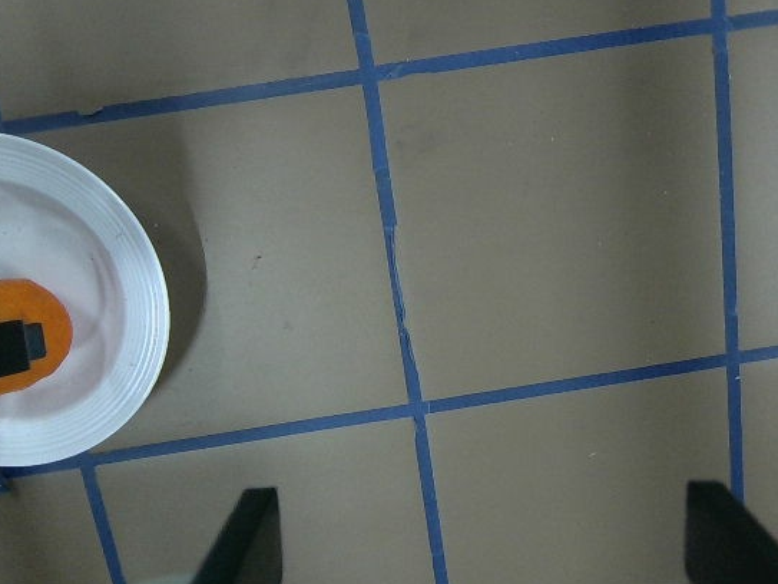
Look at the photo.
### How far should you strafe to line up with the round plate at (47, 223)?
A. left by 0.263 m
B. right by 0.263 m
A

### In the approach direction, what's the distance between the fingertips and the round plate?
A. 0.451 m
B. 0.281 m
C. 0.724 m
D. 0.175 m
B

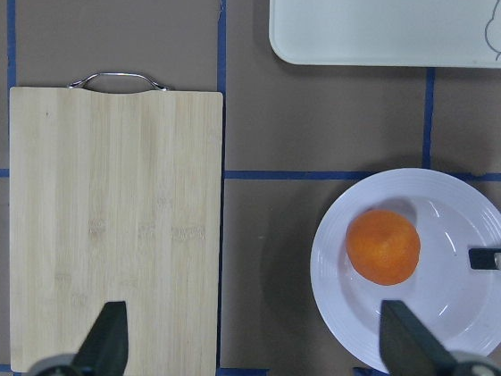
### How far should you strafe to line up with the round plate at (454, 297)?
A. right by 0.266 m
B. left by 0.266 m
A

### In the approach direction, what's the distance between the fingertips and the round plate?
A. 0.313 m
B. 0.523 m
A

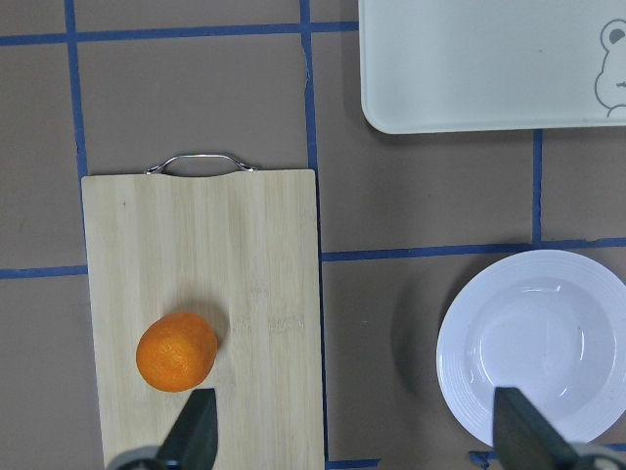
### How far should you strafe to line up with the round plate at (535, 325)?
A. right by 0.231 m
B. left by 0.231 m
A

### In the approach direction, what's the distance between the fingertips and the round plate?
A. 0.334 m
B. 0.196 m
A

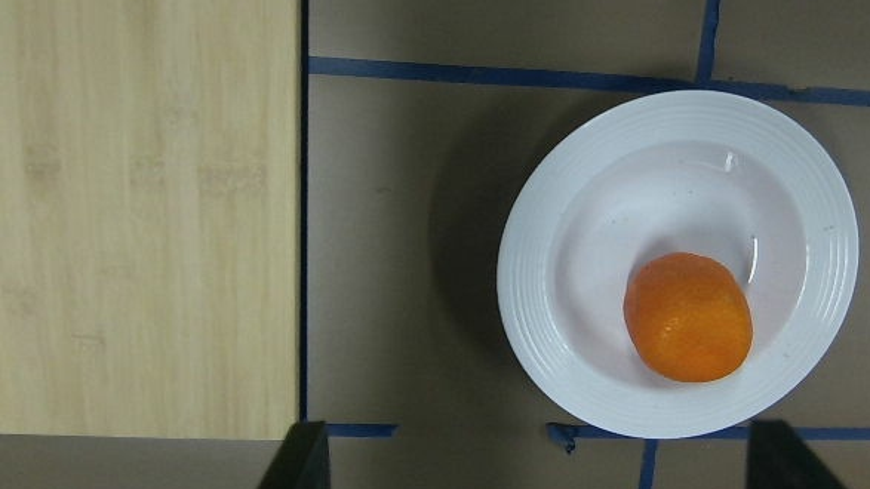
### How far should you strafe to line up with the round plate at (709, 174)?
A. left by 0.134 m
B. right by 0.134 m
B

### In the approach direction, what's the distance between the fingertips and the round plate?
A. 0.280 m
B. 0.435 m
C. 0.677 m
A

